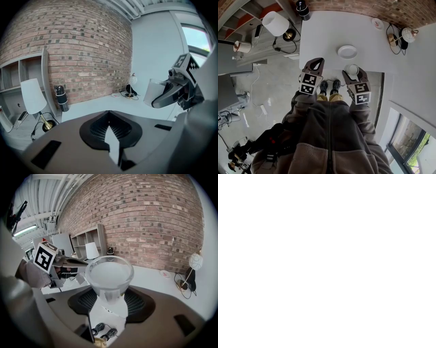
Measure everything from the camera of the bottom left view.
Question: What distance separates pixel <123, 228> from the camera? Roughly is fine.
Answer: ~21 inches.

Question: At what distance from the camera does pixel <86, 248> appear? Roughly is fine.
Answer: ~22 inches.

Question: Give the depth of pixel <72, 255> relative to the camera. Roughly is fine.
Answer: ~34 inches.

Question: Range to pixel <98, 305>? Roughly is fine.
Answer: ~12 inches.

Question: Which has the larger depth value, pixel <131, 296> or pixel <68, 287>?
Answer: Pixel <68, 287>.

